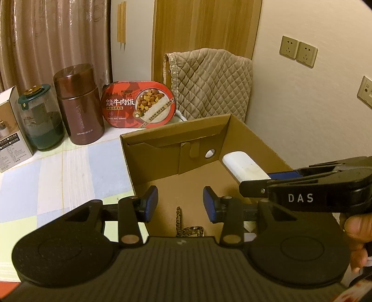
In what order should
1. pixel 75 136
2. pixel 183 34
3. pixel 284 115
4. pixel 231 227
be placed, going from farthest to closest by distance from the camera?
pixel 284 115 → pixel 183 34 → pixel 75 136 → pixel 231 227

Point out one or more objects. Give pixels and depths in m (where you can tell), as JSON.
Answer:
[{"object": "leopard-print band", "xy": [178, 223]}, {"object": "open cardboard box", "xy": [251, 137], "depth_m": 0.291}, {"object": "bench", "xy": [70, 167], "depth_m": 0.349}]

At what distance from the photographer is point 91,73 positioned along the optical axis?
13.43 inches

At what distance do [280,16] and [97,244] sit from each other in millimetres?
871

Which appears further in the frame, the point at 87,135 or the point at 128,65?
the point at 128,65

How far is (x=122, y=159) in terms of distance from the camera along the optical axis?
0.388m

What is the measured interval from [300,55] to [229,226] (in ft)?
2.457

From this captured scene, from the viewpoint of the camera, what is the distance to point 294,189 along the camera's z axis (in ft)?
0.332

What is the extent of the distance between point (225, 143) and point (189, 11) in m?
0.448

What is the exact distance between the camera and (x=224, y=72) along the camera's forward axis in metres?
0.605

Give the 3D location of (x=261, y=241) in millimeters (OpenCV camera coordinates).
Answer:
(31, 36, 55)

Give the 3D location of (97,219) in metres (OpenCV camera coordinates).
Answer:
(-0.041, 0.034, 0.072)

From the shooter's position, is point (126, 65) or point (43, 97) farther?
point (126, 65)

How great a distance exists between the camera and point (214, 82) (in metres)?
0.603

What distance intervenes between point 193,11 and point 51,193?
0.655 m

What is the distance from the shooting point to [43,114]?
327mm

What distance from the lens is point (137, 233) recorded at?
6.5 centimetres

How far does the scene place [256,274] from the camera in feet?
0.134
